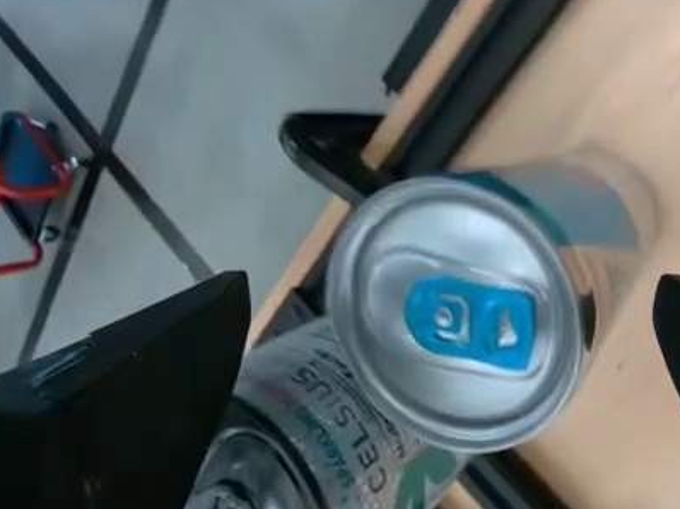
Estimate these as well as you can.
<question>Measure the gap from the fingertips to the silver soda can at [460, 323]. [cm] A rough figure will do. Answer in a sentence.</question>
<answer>The separation between the fingertips and the silver soda can at [460, 323] measures 1 cm.</answer>
